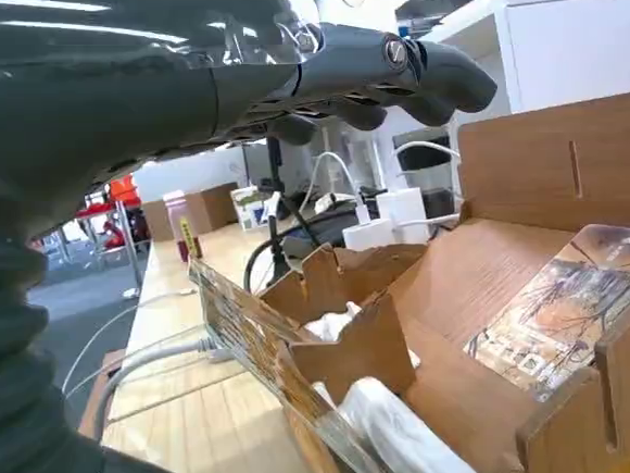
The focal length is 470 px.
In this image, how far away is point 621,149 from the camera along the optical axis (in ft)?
0.60

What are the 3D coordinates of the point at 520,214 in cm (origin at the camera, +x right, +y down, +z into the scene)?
(11.7, -1.2, 25.3)

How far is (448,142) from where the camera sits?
2.231 ft

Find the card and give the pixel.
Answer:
(569, 306)

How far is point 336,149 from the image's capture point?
47.17 inches

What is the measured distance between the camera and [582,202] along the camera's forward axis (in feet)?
0.69

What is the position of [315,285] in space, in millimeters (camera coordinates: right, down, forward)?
(1, 29, 281)

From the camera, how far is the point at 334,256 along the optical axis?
0.28 meters

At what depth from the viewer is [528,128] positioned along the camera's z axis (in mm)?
228

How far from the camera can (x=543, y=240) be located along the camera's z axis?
229mm

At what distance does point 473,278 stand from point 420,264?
0.05 m

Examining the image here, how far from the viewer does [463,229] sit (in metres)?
0.29
